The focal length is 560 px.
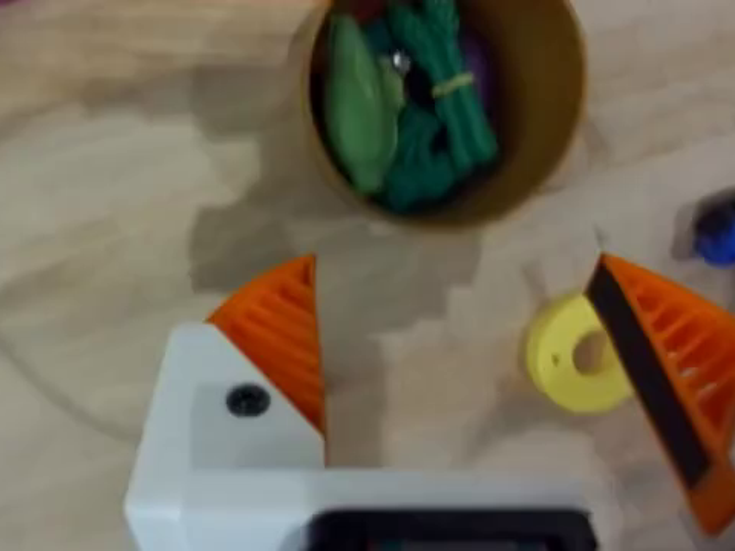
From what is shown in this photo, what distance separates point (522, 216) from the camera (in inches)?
15.58

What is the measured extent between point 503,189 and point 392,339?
122mm

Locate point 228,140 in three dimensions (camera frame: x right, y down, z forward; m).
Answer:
(-0.087, -0.085, 0.343)

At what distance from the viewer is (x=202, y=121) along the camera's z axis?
33.8 centimetres

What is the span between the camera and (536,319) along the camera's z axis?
0.403 meters

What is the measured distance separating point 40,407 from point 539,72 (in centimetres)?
34.9

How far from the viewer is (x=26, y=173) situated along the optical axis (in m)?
0.315

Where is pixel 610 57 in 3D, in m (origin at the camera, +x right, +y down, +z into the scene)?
(0.168, -0.152, 0.405)

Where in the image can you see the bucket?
[449, 106]

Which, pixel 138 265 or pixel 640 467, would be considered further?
pixel 640 467

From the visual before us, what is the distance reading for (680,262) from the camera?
0.429m

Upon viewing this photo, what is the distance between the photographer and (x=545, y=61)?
1.026ft

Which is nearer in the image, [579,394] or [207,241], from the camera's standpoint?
[207,241]

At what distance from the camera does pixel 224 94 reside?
1.117 feet

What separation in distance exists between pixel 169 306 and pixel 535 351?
0.250m

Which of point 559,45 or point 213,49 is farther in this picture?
point 213,49

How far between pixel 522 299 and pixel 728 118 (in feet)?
0.672

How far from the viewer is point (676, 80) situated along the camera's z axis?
41.9 cm
